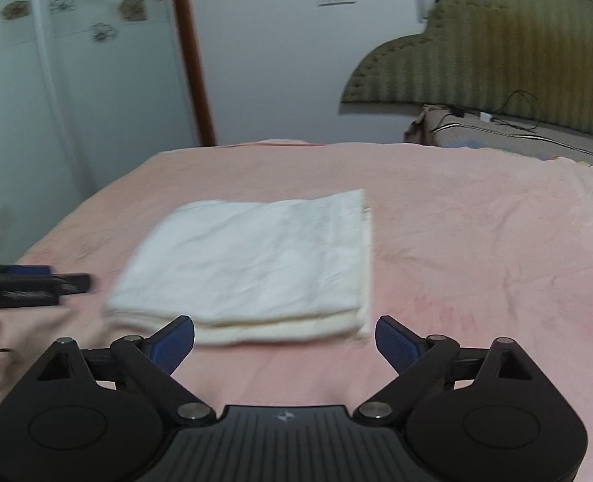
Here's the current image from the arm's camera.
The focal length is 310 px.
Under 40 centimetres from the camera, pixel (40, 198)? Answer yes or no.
no
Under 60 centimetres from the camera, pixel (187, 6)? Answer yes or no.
no
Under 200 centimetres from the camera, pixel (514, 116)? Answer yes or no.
yes
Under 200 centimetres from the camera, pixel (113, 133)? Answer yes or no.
yes
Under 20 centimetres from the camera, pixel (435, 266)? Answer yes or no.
no
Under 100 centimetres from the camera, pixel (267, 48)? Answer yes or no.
no
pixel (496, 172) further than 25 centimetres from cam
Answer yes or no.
yes
